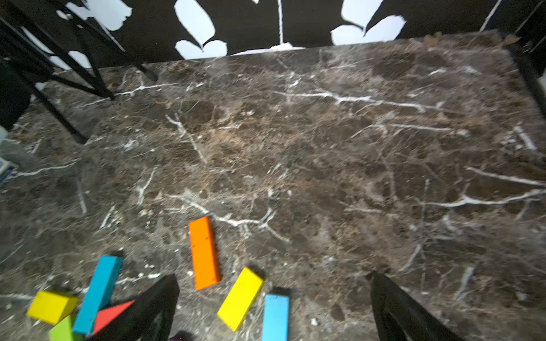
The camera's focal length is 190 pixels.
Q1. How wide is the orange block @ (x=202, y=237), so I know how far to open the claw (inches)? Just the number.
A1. 1.3

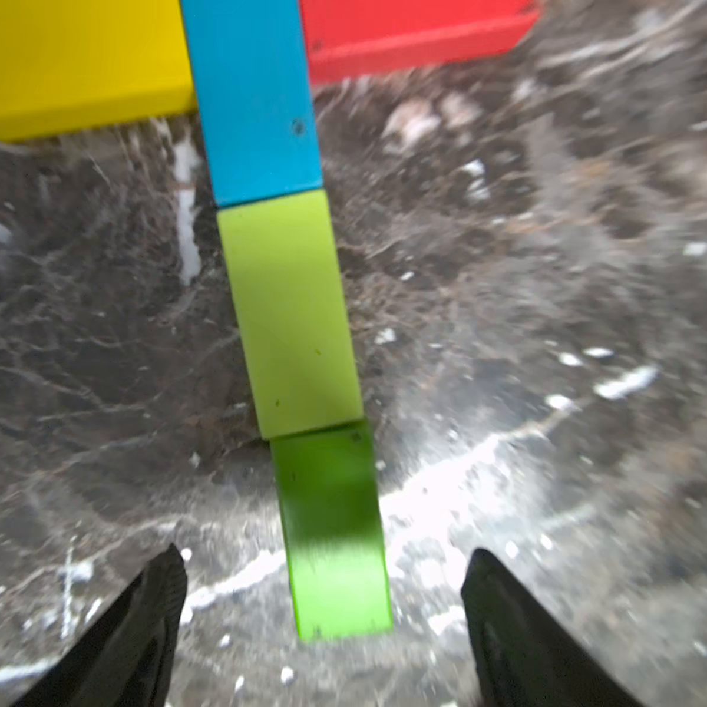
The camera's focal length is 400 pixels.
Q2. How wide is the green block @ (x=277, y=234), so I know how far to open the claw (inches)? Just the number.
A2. 1.2

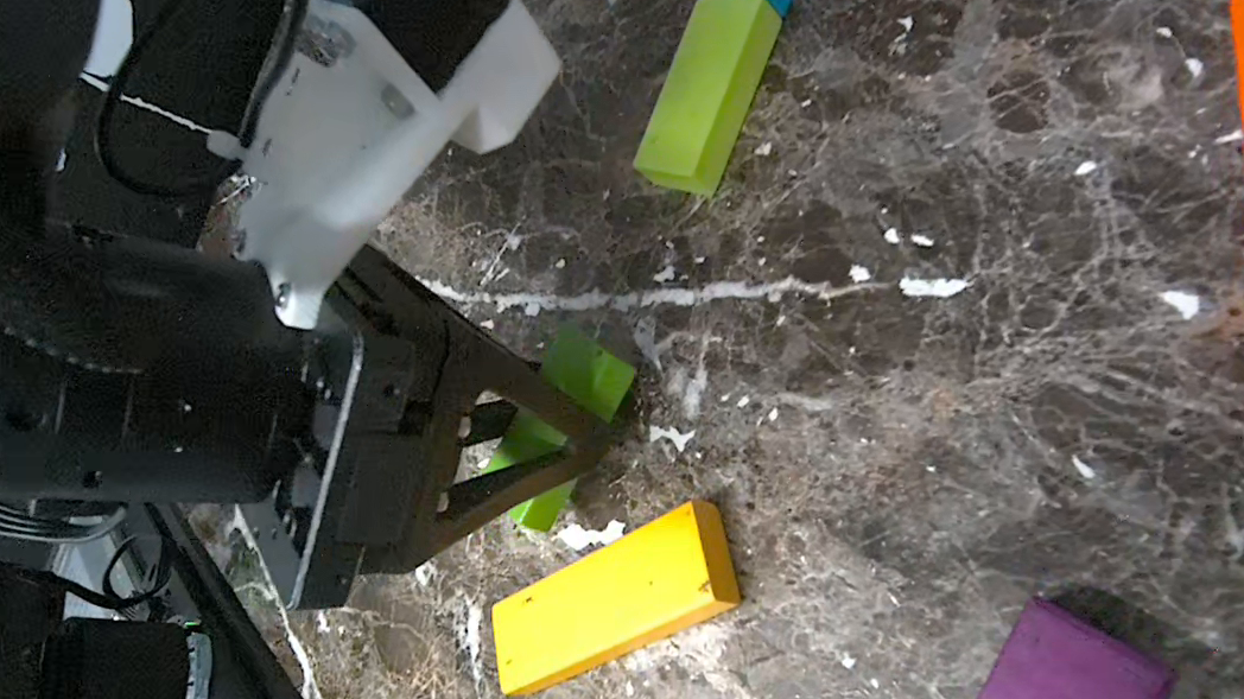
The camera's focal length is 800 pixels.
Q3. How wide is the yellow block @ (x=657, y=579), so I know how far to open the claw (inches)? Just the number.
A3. 1.2

